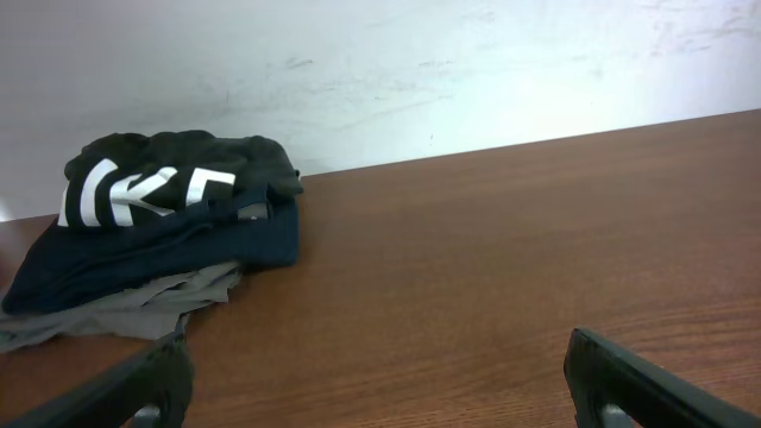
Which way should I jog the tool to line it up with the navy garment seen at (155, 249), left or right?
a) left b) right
a) left
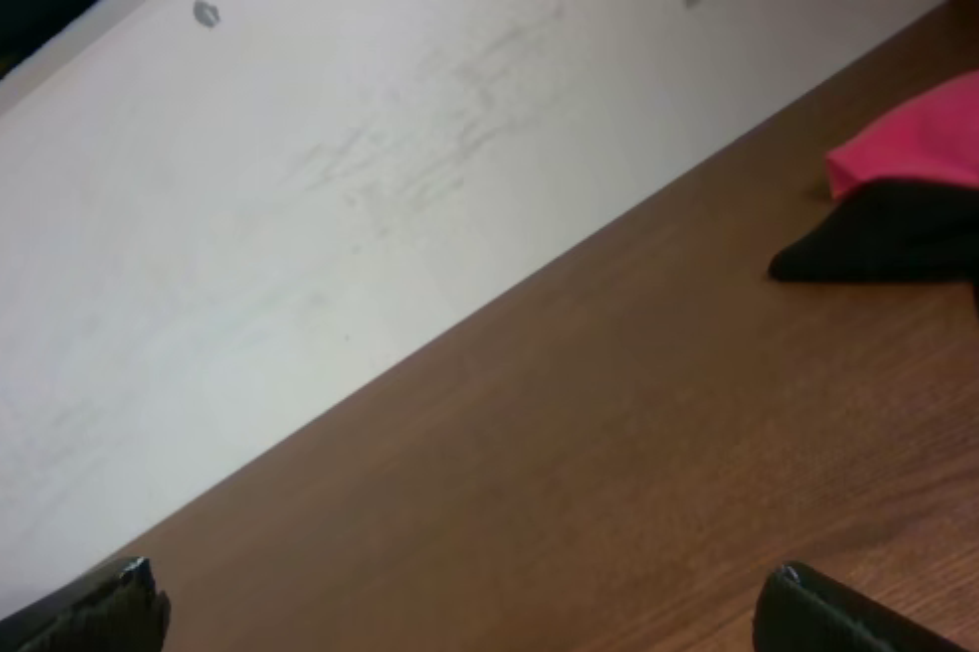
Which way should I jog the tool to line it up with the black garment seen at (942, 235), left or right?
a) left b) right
b) right
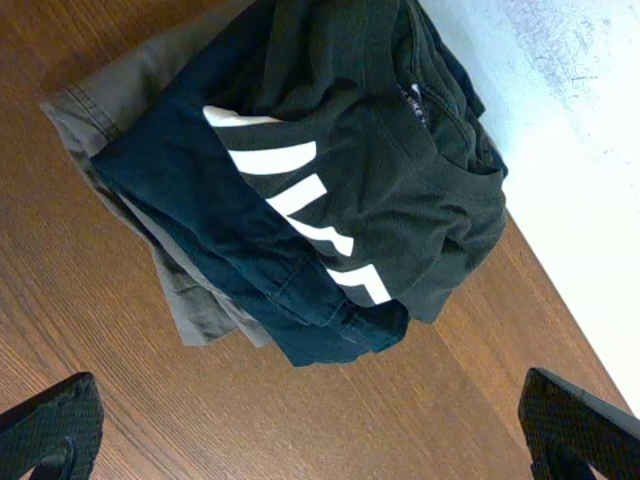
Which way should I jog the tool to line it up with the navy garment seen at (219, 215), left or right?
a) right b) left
b) left
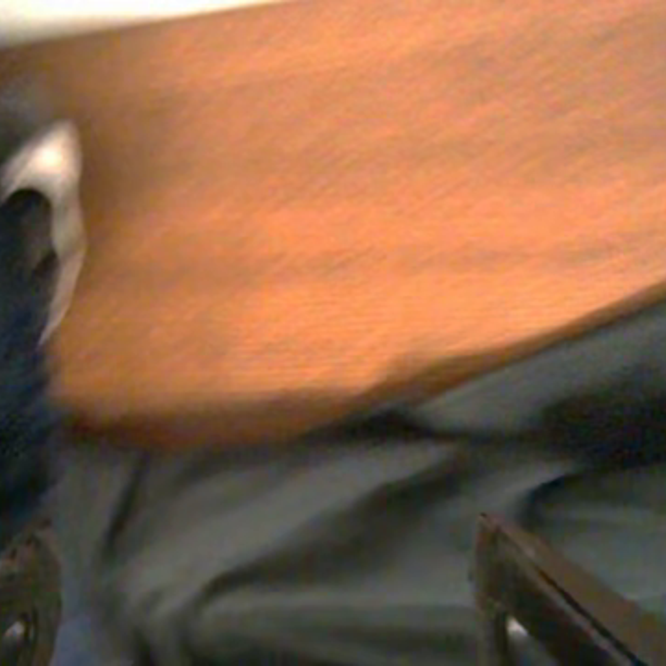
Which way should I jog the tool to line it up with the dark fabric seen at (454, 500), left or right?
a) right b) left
a) right
